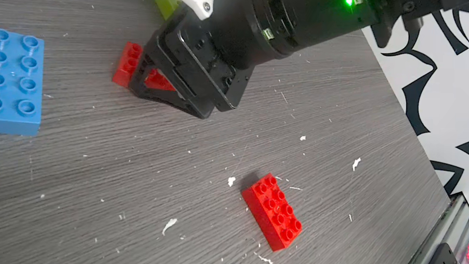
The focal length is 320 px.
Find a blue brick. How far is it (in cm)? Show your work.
Position in the image: (9, 98)
Edges: (7, 133), (13, 32)
Apparent span = √((13 - 7)² + (133 - 32)²) = 101 px
Physical span ≈ 6.7 cm
Depth = focal length × physical span / apparent span = 320 × 6.7 / 101 = 21.2 cm
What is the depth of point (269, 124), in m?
0.388
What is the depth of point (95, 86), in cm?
26.2
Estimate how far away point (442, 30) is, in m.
0.701
